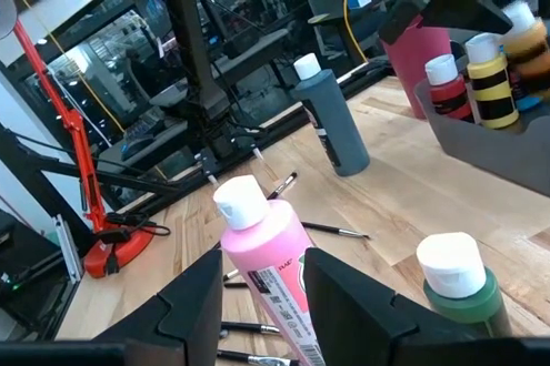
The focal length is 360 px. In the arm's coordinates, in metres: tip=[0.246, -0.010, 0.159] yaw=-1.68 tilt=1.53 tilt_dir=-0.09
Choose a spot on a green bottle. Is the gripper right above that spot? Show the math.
Green bottle: at (461, 287)
Going straight down, the gripper lands: below the image
Error right in the image ≈ 0.060 m
Error up in the image ≈ 0.045 m
Image right, in the arm's axes = (cos(yaw), sin(yaw)) = (cos(-1.68), sin(-1.68)) = (-0.109, -0.994)
Image up, in the arm's axes = (-sin(yaw), cos(yaw)) = (0.994, -0.109)
Move = error right × image right + error up × image up = 0.060 × (-0.109, -0.994) + 0.045 × (0.994, -0.109) = (0.038, -0.065) m
New position = tip + move = (0.246, -0.010) + (0.038, -0.065) = (0.284, -0.075) m
Distance to move = √(0.038² + (-0.065)²) = 0.075 m
Lined up (within 0.02 m)? 0.075 ≥ 0.02, so no
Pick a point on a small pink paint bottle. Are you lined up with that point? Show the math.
Small pink paint bottle: at (266, 242)
Going straight down, the gripper lands: below the image
Error right in the image ≈ -0.014 m
Error up in the image ≈ 0.083 m
Image right, in the arm's axes = (cos(yaw), sin(yaw)) = (cos(-1.68), sin(-1.68)) = (-0.109, -0.994)
Image up, in the arm's axes = (-sin(yaw), cos(yaw)) = (0.994, -0.109)
Move = error right × image right + error up × image up = -0.014 × (-0.109, -0.994) + 0.083 × (0.994, -0.109) = (0.084, 0.005) m
New position = tip + move = (0.246, -0.010) + (0.084, 0.005) = (0.330, -0.005) m
Distance to move = √(0.084² + 0.005²) = 0.084 m
Lined up (within 0.02 m)? 0.084 ≥ 0.02, so no
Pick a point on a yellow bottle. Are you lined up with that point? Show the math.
Yellow bottle: at (488, 75)
Going straight down, the gripper lands: below the image
Error right in the image ≈ 0.237 m
Error up in the image ≈ 0.302 m
Image right, in the arm's axes = (cos(yaw), sin(yaw)) = (cos(-1.68), sin(-1.68)) = (-0.109, -0.994)
Image up, in the arm's axes = (-sin(yaw), cos(yaw)) = (0.994, -0.109)
Move = error right × image right + error up × image up = 0.237 × (-0.109, -0.994) + 0.302 × (0.994, -0.109) = (0.274, -0.268) m
New position = tip + move = (0.246, -0.010) + (0.274, -0.268) = (0.520, -0.278) m
Distance to move = √(0.274² + (-0.268)²) = 0.383 m
Lined up (within 0.02 m)? 0.383 ≥ 0.02, so no
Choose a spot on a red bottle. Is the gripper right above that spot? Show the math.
Red bottle: at (448, 90)
Going straight down, the gripper lands: below the image
Error right in the image ≈ 0.196 m
Error up in the image ≈ 0.304 m
Image right, in the arm's axes = (cos(yaw), sin(yaw)) = (cos(-1.68), sin(-1.68)) = (-0.109, -0.994)
Image up, in the arm's axes = (-sin(yaw), cos(yaw)) = (0.994, -0.109)
Move = error right × image right + error up × image up = 0.196 × (-0.109, -0.994) + 0.304 × (0.994, -0.109) = (0.281, -0.228) m
New position = tip + move = (0.246, -0.010) + (0.281, -0.228) = (0.527, -0.238) m
Distance to move = √(0.281² + (-0.228)²) = 0.362 m
Lined up (within 0.02 m)? 0.362 ≥ 0.02, so no
